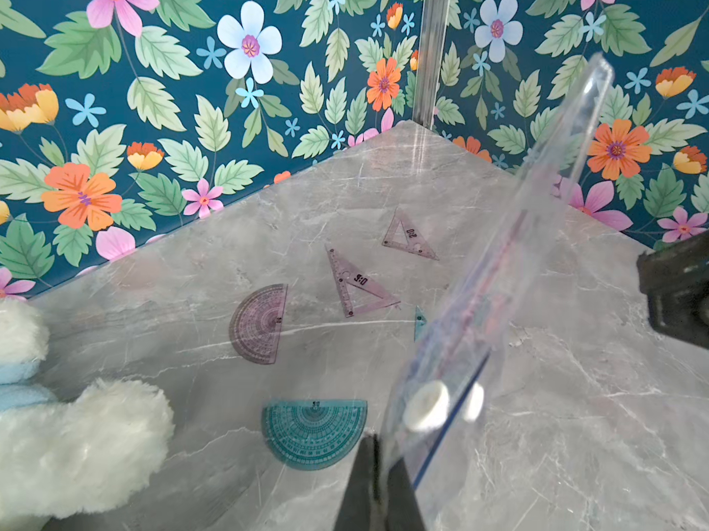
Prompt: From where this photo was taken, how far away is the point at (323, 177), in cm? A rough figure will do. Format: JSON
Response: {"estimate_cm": 58}

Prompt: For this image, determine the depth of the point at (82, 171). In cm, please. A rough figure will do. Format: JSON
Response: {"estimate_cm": 42}

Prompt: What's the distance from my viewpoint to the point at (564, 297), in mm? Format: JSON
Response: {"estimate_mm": 410}

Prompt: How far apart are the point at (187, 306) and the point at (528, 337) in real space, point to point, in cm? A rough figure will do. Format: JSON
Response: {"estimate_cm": 40}

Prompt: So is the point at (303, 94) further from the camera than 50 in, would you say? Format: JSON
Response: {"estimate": false}

